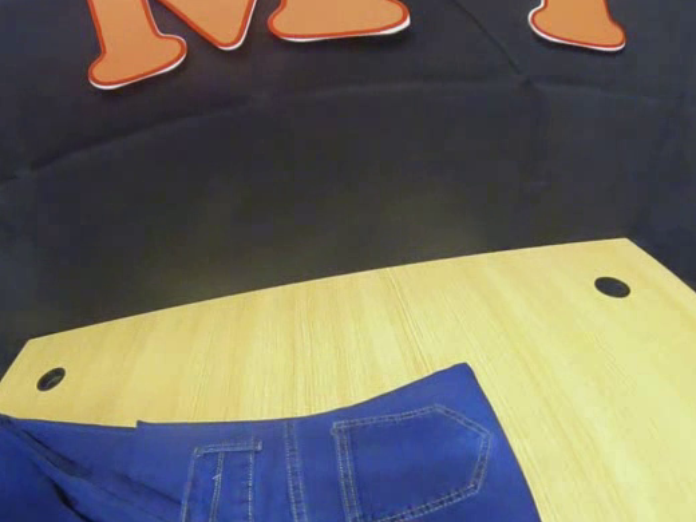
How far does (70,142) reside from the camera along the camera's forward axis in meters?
0.483

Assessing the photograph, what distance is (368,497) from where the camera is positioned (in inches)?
10.65

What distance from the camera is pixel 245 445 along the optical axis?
0.334 metres

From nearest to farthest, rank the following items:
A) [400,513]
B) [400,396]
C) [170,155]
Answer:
[400,513] → [400,396] → [170,155]

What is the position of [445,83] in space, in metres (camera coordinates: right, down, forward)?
(0.122, -0.255, 0.498)

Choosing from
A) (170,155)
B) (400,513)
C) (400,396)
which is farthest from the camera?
(170,155)

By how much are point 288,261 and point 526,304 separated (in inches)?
12.86

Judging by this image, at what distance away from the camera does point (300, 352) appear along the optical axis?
0.502 metres

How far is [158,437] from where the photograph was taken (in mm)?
352

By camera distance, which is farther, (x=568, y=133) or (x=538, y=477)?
(x=568, y=133)

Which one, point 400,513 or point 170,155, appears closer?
point 400,513

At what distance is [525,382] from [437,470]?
0.553 feet

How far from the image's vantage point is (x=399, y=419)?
1.103 ft

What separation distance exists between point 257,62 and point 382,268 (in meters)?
0.361

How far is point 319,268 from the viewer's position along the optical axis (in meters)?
0.633

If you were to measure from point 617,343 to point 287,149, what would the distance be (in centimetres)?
46.1

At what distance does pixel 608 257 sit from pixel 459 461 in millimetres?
486

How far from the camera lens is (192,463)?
319 mm

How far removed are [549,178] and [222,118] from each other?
0.432m

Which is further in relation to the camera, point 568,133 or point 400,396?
point 568,133

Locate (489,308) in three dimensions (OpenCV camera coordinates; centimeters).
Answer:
(17.6, 5.8, 53.0)

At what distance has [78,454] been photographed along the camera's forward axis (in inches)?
12.99

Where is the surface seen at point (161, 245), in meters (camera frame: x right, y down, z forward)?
(-0.257, -0.036, 0.587)
